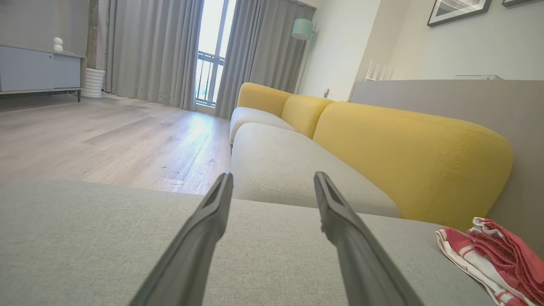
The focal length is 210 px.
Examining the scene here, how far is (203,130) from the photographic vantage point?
243.1 cm

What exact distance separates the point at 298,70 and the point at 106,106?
110.66 inches

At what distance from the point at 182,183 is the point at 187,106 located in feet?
8.57

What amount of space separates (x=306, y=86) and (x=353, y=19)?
3.669ft

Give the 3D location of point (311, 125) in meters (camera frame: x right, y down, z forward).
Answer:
(0.334, -0.315, 1.769)

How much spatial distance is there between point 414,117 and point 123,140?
5.967ft

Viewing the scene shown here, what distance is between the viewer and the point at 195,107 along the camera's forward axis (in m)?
3.45

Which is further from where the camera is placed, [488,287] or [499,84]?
[499,84]

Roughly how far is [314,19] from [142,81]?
112.72 inches

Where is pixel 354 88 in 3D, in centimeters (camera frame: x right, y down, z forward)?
(73.2, -65.6, 184.5)

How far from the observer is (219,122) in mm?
3101

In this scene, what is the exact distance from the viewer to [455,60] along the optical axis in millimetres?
1257

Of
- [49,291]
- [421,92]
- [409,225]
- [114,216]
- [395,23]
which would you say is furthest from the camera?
[395,23]

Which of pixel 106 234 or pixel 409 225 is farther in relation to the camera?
pixel 409 225

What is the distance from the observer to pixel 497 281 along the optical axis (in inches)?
12.62

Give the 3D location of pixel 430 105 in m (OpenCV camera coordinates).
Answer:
(0.849, -0.303, 1.090)

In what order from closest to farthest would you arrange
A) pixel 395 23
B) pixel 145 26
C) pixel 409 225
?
1. pixel 409 225
2. pixel 395 23
3. pixel 145 26

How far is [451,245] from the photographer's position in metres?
0.40

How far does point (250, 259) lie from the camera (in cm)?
26.8

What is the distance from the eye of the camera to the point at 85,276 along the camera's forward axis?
194 mm

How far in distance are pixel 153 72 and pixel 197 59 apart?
705 mm

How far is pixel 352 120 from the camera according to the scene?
122.3 centimetres

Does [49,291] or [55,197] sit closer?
[49,291]
